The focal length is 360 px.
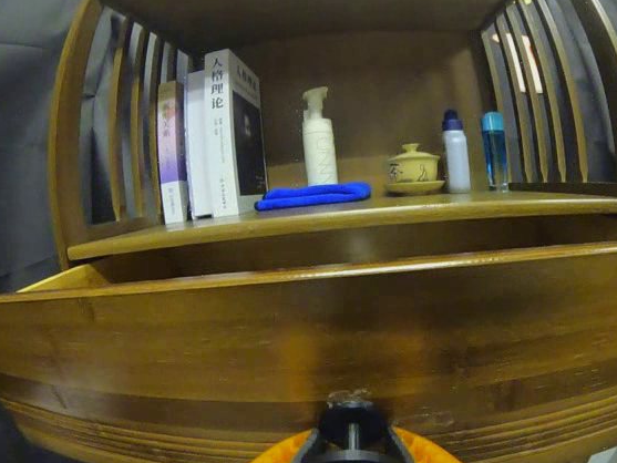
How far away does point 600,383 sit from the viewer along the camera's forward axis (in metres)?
0.111

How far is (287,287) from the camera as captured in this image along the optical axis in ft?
0.406

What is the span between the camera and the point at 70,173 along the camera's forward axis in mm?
304

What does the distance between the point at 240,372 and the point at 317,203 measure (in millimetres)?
340

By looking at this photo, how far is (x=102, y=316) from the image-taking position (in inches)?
5.35

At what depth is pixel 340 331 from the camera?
12.4 cm

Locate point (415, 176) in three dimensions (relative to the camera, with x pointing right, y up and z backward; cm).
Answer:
(14.3, 8.9, -47.4)

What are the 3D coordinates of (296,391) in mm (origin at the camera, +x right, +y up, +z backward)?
(-6, -71, -129)

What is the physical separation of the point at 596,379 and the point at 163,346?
192 mm

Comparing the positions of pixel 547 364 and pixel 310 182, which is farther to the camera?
pixel 310 182

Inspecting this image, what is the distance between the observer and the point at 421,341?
12.0cm

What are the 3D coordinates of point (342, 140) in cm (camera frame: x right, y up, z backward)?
(5.4, 17.9, -59.8)

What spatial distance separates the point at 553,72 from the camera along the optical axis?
34.2cm

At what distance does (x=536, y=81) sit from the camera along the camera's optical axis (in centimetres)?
39.0

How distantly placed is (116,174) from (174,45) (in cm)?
31.6

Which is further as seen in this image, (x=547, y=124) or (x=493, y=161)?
(x=493, y=161)

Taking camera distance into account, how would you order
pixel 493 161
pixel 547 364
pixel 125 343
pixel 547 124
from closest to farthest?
pixel 547 364, pixel 125 343, pixel 547 124, pixel 493 161

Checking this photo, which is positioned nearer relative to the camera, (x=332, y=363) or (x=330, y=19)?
(x=332, y=363)

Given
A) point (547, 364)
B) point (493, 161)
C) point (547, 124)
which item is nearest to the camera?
point (547, 364)

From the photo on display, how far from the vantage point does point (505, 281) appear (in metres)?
0.113

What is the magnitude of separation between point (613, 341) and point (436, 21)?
2.098 ft

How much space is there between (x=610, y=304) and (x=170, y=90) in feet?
1.807

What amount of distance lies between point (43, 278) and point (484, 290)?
98.0 centimetres
